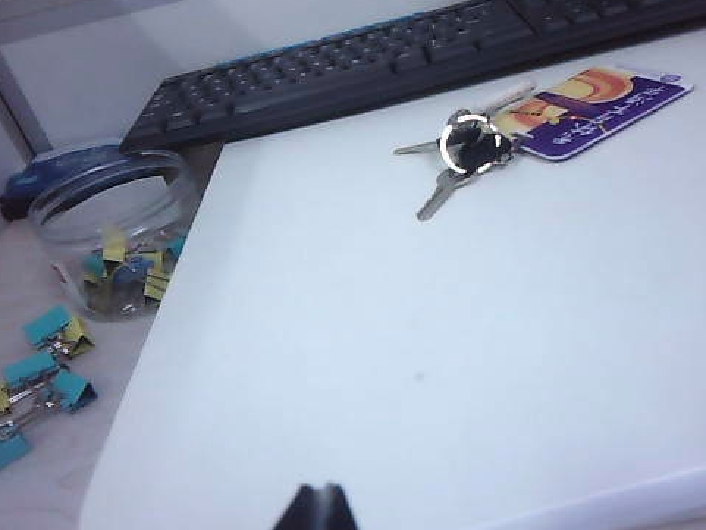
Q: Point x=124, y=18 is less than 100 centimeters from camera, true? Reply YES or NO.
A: YES
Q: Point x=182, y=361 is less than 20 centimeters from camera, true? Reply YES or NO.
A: NO
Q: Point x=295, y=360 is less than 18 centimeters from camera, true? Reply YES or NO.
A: NO
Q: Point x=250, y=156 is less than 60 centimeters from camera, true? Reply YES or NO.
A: YES
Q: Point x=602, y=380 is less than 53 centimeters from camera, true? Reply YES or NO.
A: YES
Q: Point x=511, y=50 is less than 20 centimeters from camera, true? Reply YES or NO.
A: NO
